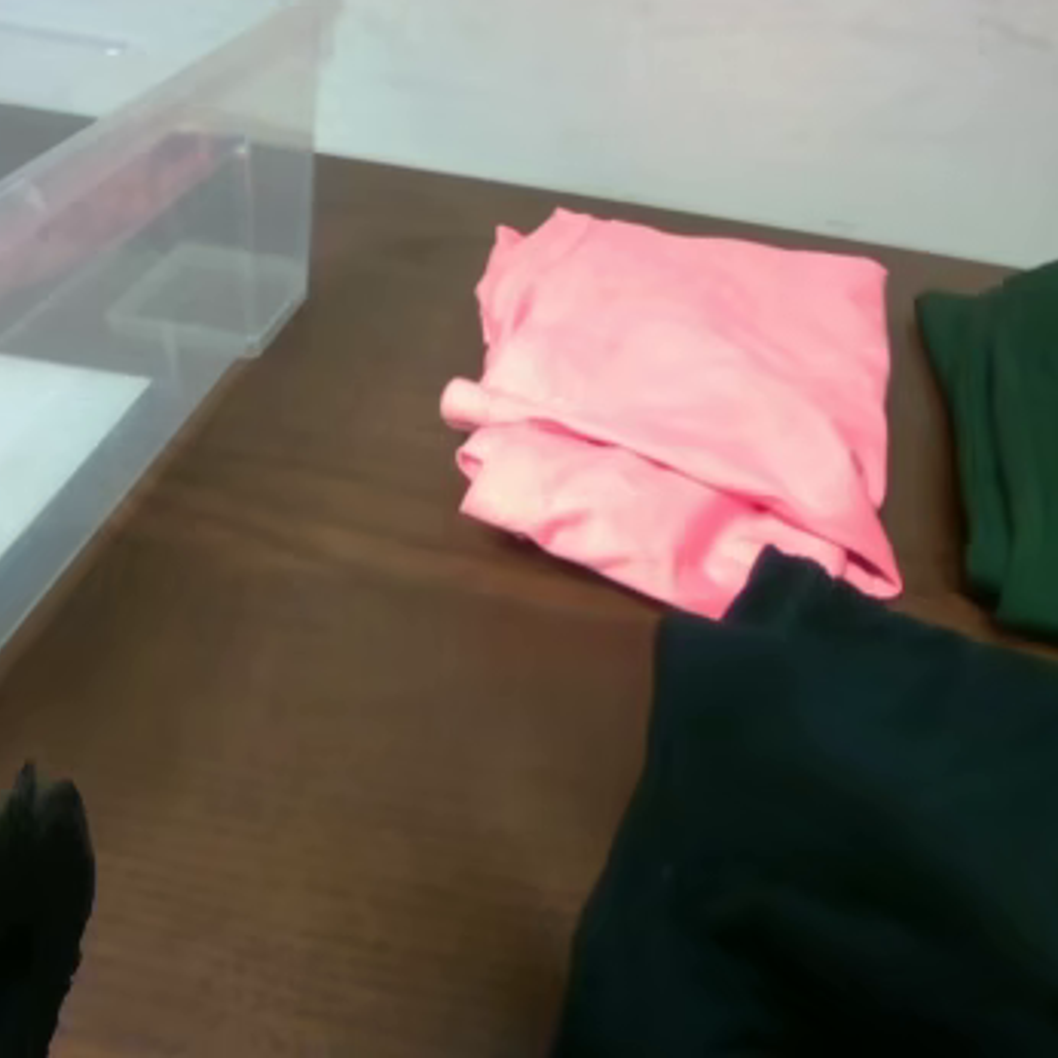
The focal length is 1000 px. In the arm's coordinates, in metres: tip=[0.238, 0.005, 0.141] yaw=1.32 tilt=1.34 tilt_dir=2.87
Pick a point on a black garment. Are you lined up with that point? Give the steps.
Black garment: at (821, 918)
Where the gripper would land if lowered vertically: below the picture
Offset right in the picture ≈ 0.063 m
Offset up in the picture ≈ 0.065 m
Picture right, in the arm's axes = (cos(yaw), sin(yaw)) = (cos(1.32), sin(1.32)) = (0.248, 0.969)
Picture up, in the arm's axes = (-sin(yaw), cos(yaw)) = (-0.969, 0.248)
Move = offset right × picture right + offset up × picture up = 0.063 × (0.248, 0.969) + 0.065 × (-0.969, 0.248) = (-0.047, 0.077) m
Goal = tip + move = (0.238, 0.005) + (-0.047, 0.077) = (0.191, 0.082) m
Distance to move = √((-0.047)² + 0.077²) = 0.090 m
Lined up (within 0.02 m)? 0.090 ≥ 0.02, so no
